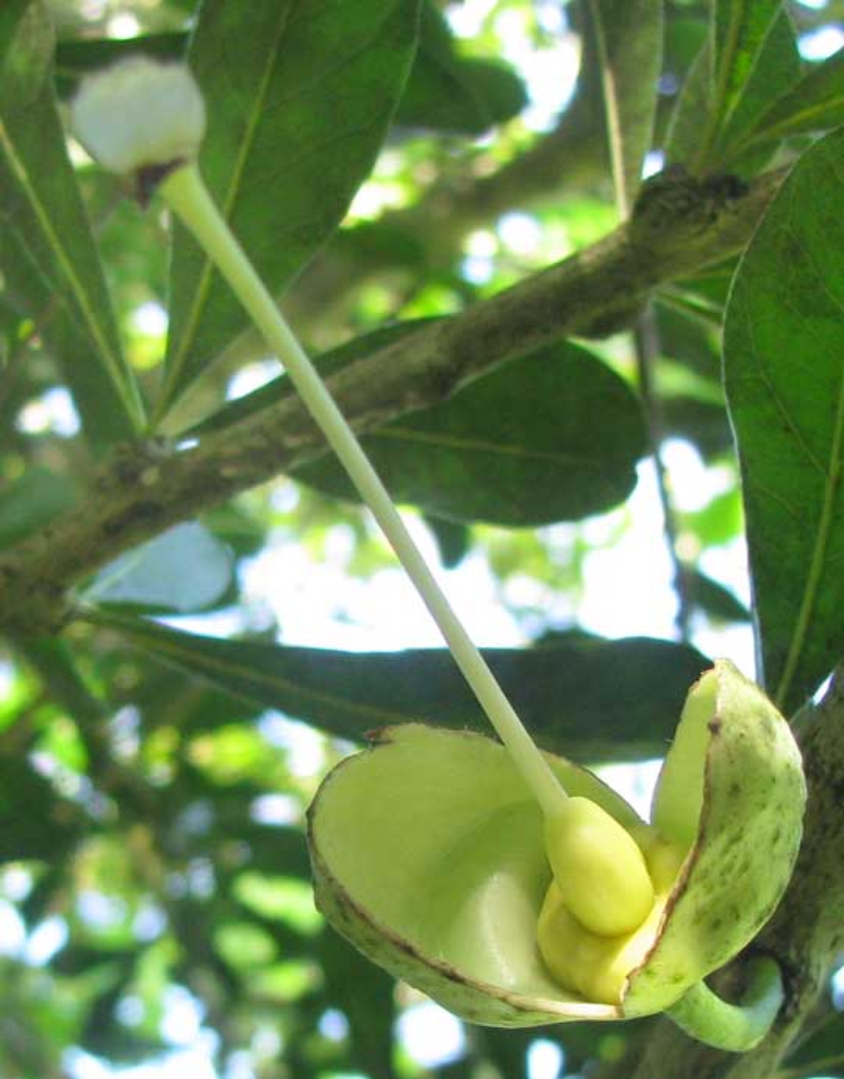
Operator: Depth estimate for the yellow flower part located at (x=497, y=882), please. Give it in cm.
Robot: 16.3
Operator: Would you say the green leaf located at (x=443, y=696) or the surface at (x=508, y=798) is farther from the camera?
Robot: green leaf located at (x=443, y=696)
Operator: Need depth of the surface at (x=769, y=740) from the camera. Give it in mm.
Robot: 147
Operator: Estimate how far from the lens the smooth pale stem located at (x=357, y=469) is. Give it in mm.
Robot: 150
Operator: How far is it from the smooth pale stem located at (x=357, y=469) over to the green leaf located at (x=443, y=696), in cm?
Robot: 5.8
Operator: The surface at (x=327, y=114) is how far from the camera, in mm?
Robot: 209
